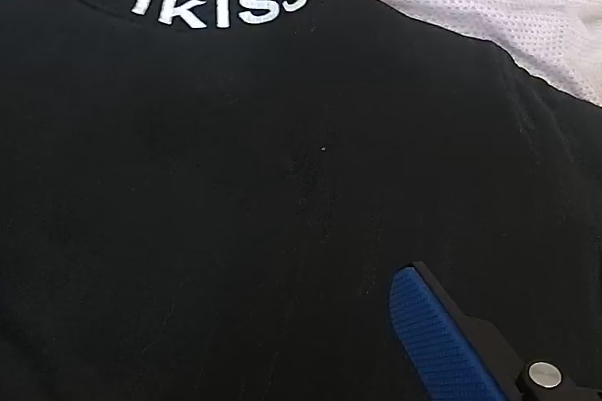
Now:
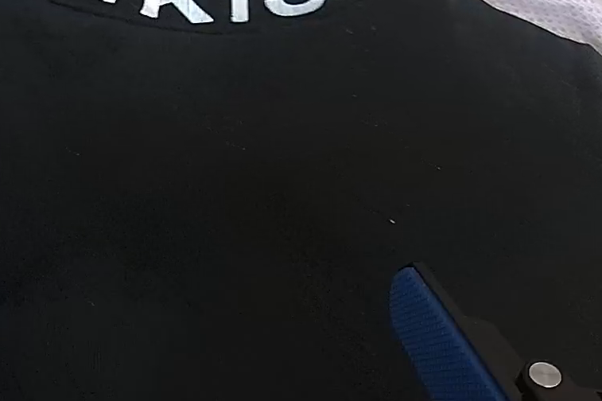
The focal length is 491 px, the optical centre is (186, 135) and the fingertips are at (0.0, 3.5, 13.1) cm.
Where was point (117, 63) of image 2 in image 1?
[145, 51]
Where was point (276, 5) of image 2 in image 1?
[246, 16]
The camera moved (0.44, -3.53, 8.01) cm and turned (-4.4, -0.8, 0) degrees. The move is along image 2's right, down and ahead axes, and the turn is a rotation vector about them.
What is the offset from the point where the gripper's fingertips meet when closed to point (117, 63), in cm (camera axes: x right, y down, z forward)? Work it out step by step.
In image 1: (145, 51)
Lens distortion: small
Without the rotation = (145, 51) rotated by (4.4, 0.8, 0) degrees = (151, 12)
Parallax in y = 12 - 63 = -51 px
Pixels from centre = 12 - 135 = -123 px
Depth = (focal length * move down - pixels from centre * move ahead) / parallax = (491 * (-3.53) - (-123) * 8.01) / (-51) = (-1733.23 - (-985.23)) / (-51) = -748 / (-51) = 14.7 cm
Right of the camera = (x - centre x) * depth / focal length = (117 - 186) * 14.7 / 491 = -2.1 cm
Down from the camera = (y - centre y) * depth / focal length = (63 - 135) * 14.7 / 491 = -2.2 cm
Offset = (right, down, depth) - fingertips = (-2.1, -2.2, 14.7) - (0.0, 3.5, 13.1) = (-2.1, -5.7, 1.6) cm
Between the fingers? no
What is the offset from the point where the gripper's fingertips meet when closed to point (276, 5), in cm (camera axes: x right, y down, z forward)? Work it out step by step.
In image 1: (246, 16)
Lens distortion: small
Without the rotation = (246, 16) rotated by (4.4, 0.8, 0) degrees = (254, -25)
Parallax in y = -25 - 5 = -30 px
Pixels from centre = -25 - 135 = -160 px
Depth = (focal length * move down - pixels from centre * move ahead) / parallax = (491 * (-3.53) - (-160) * 8.01) / (-30) = (-1733.23 - (-1281.6)) / (-30) = -451.63 / (-30) = 15.1 cm
Right of the camera = (x - centre x) * depth / focal length = (276 - 186) * 15.1 / 491 = 2.8 cm
Down from the camera = (y - centre y) * depth / focal length = (5 - 135) * 15.1 / 491 = -4.0 cm
Offset = (right, down, depth) - fingertips = (2.8, -4.0, 15.1) - (0.0, 3.5, 13.1) = (2.8, -7.5, 2.0) cm
Between the fingers? no
